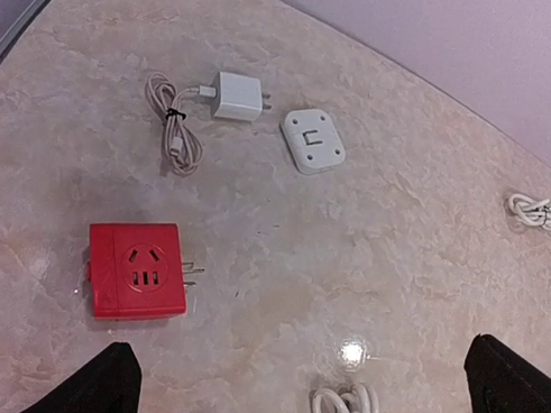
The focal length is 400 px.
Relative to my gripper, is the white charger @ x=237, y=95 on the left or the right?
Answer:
Relative to the gripper, the white charger @ x=237, y=95 is on the left.
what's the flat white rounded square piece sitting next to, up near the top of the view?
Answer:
it's next to the white charger with the cable plugged into it.
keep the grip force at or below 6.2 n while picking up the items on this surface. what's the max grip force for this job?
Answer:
6.2 n
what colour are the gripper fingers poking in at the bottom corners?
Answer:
the gripper fingers are black.
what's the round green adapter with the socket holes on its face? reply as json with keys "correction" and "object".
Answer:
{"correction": "it's red and boxy, not round and green", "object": "plug adapter"}
